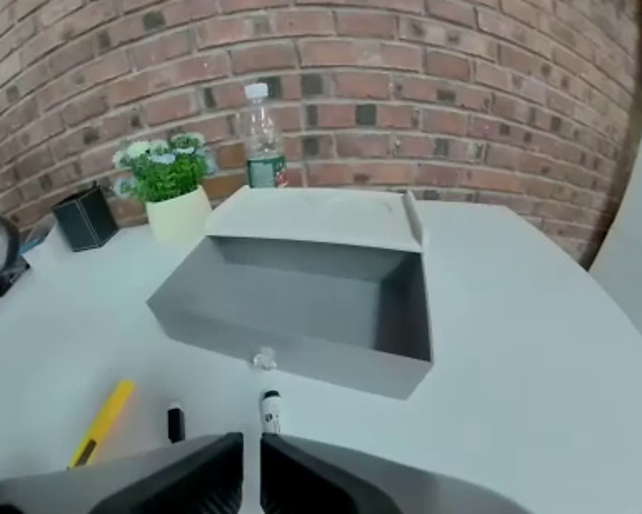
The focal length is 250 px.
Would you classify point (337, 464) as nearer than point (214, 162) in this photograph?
Yes

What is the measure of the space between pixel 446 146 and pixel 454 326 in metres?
0.446

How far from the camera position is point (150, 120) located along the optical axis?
40.9 cm

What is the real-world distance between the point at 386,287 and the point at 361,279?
29 millimetres

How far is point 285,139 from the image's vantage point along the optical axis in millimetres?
492

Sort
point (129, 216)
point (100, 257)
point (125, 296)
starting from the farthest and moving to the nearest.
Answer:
point (129, 216) → point (100, 257) → point (125, 296)

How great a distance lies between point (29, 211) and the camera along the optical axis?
0.391 meters

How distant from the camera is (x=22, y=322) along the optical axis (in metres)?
0.214

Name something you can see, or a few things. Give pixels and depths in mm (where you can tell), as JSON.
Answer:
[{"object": "small black container", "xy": [85, 217], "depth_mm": 374}, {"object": "white marker", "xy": [267, 414], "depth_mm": 161}, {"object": "water bottle", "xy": [262, 141]}, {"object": "potted plant", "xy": [170, 194], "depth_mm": 388}, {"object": "grey box", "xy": [300, 301], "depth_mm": 265}, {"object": "short black marker", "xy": [175, 424], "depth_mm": 136}]

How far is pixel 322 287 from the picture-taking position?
284 millimetres

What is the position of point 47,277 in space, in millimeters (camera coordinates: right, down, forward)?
(-542, 10, 321)

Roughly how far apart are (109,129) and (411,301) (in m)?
0.610

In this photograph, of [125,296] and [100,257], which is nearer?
[125,296]

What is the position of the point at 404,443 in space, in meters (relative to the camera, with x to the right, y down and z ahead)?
(0.068, 0.128, 0.153)

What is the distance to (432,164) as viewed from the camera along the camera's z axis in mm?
564

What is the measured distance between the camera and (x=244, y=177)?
1.674 feet

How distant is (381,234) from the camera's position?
0.261 meters

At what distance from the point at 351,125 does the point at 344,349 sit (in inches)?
18.43
